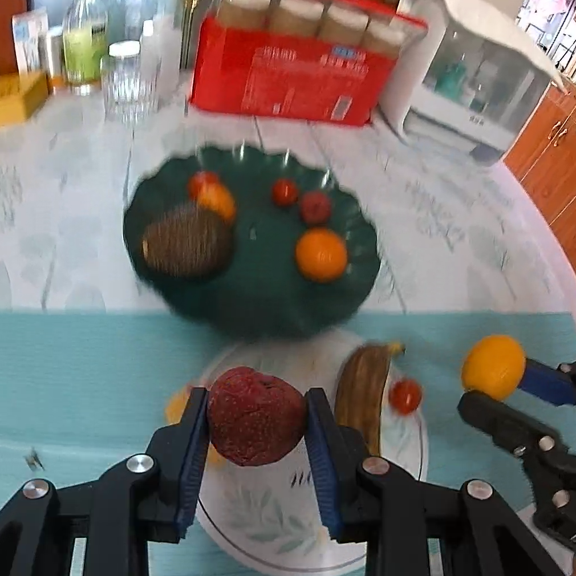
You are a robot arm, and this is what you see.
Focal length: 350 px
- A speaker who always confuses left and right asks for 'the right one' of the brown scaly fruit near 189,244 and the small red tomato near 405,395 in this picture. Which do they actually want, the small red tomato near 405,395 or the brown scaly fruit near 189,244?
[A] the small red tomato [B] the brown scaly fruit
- B
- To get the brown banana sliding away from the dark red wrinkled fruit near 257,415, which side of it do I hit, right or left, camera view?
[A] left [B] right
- A
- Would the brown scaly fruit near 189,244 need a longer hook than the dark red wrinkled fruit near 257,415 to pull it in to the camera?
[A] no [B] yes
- B
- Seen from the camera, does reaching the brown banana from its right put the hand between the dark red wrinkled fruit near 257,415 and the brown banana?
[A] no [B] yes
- A
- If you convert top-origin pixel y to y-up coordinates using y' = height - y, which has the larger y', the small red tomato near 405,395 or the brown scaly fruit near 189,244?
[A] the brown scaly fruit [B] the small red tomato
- A
